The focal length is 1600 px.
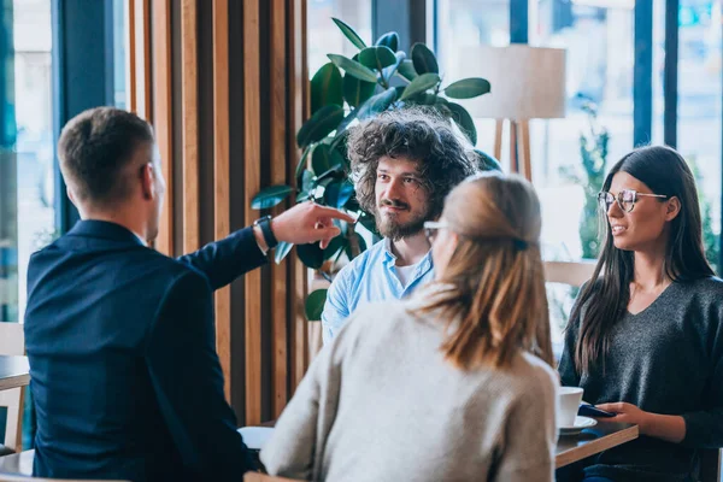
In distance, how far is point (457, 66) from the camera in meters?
7.42

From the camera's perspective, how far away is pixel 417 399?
2.52 metres

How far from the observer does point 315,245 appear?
6041 mm

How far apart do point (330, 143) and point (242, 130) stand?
0.36 metres

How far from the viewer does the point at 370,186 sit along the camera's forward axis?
16.3 feet

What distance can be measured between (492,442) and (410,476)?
5.5 inches

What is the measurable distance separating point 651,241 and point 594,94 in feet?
12.3

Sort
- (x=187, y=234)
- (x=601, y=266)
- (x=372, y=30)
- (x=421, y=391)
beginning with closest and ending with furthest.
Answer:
(x=421, y=391) < (x=601, y=266) < (x=187, y=234) < (x=372, y=30)

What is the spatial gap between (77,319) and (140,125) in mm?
391

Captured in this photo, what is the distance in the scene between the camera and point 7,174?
6712 mm

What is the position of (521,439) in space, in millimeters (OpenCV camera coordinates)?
(249, 309, 2491)

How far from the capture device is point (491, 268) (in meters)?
2.58

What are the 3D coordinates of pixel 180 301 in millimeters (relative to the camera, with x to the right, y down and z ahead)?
(-304, 102, 2673)

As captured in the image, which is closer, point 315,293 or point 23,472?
point 23,472

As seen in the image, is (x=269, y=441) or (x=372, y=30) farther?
(x=372, y=30)

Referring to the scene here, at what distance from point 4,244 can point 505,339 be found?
4.61 m

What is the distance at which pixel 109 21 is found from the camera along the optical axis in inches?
272

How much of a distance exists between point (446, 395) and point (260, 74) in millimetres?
3623

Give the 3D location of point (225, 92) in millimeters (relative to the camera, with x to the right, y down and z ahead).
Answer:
(-490, -538, 5770)

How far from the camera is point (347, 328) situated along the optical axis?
2.65 meters

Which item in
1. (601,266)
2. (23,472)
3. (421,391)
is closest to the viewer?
(421,391)

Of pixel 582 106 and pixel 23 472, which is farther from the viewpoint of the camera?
pixel 582 106

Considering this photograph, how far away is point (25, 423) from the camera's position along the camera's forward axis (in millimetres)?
6897
